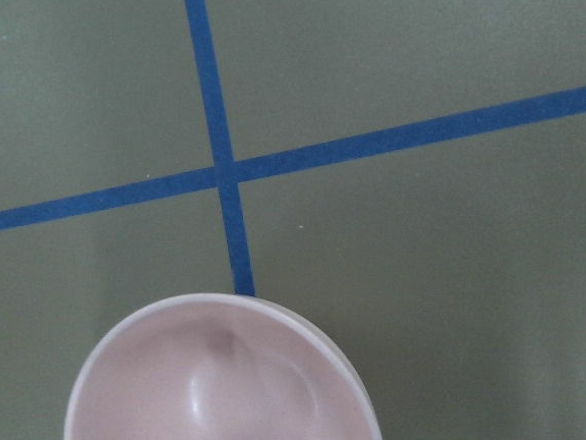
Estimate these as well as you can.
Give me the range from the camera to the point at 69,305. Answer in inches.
9.4 inches
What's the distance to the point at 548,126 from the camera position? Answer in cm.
18.6 centimeters
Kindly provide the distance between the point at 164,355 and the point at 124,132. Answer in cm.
10.8 centimeters
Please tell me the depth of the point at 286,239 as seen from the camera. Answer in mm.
213 millimeters
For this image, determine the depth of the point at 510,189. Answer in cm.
19.0 centimeters
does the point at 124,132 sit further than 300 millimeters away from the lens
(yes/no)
No
